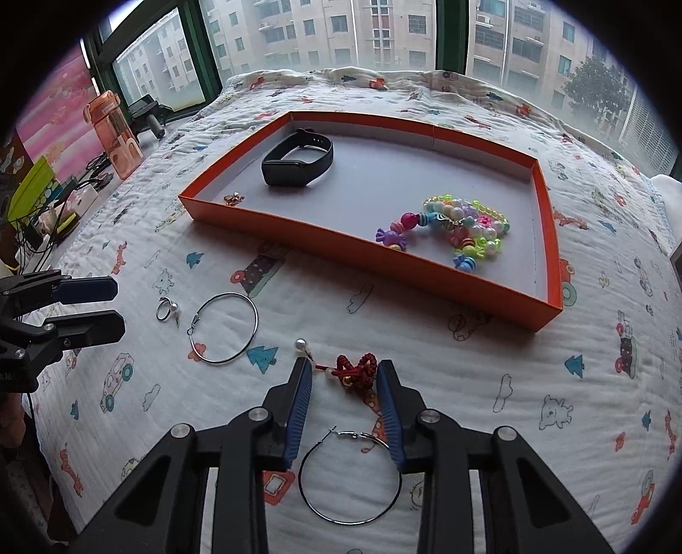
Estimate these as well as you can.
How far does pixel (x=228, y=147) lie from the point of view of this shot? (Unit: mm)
Approximately 301 mm
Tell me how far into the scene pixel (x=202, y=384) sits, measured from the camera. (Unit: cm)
Approximately 13.2 cm
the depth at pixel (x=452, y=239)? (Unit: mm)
Approximately 167 mm
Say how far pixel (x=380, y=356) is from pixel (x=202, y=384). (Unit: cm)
Approximately 10.4 cm
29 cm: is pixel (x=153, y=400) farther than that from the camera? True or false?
False
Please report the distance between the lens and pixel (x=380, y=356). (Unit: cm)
Approximately 13.5 cm
